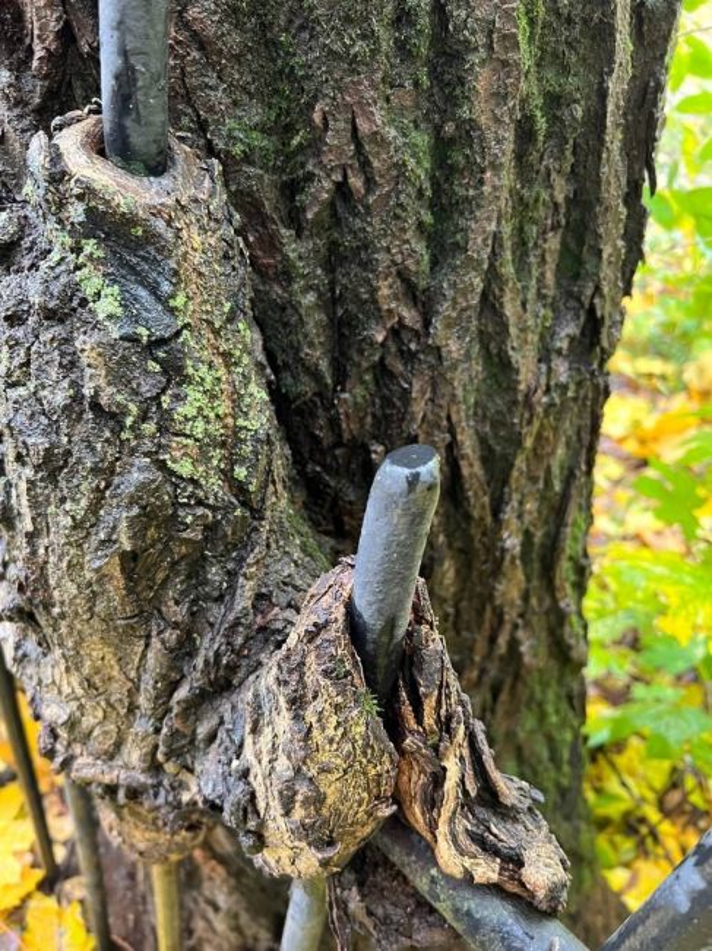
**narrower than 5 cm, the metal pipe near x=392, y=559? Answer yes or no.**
yes

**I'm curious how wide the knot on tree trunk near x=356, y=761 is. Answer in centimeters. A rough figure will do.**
~11 cm

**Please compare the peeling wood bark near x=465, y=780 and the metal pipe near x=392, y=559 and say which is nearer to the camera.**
the metal pipe

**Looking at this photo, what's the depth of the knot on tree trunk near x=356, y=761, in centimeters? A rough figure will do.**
~50 cm

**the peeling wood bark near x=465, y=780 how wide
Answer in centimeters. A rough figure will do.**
~4 cm

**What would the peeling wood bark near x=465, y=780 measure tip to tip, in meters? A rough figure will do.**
~0.15 m

